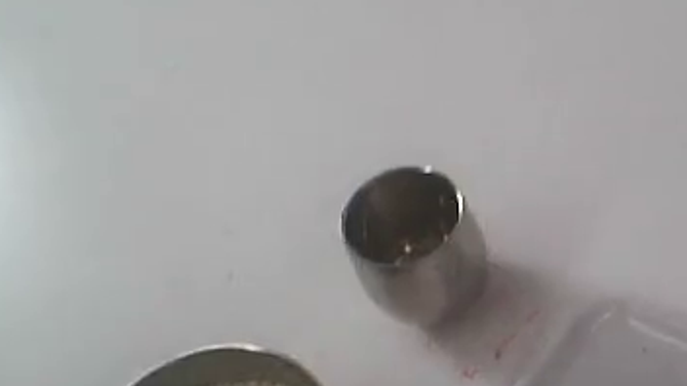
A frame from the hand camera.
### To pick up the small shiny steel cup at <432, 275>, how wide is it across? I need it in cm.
7.1 cm.

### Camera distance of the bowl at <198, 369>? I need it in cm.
52.3 cm.

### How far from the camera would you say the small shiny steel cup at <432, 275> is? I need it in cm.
52.3 cm.

